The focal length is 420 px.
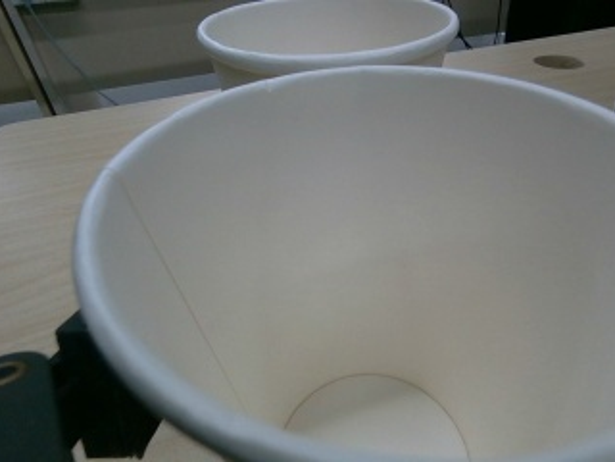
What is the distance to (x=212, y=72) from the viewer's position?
4.998 ft

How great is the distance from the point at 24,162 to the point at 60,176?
0.145 feet

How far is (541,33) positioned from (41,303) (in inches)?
61.66

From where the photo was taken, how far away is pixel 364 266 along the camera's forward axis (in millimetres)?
122

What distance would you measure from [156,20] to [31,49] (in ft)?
1.235

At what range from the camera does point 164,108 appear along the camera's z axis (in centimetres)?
39.0

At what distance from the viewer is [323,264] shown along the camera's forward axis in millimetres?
119

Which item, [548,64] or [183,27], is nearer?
[548,64]

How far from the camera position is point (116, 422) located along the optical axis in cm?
7.3

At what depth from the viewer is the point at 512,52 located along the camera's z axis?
1.495 ft

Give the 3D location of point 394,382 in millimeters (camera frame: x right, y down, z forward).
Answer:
(32, 56, 151)

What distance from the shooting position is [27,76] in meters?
1.344

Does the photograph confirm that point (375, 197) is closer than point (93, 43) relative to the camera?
Yes

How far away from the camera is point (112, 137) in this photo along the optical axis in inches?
13.61

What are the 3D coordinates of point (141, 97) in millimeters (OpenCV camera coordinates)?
(-583, -471, 1507)

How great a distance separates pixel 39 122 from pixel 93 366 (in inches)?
15.41

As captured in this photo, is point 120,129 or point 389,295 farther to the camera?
point 120,129
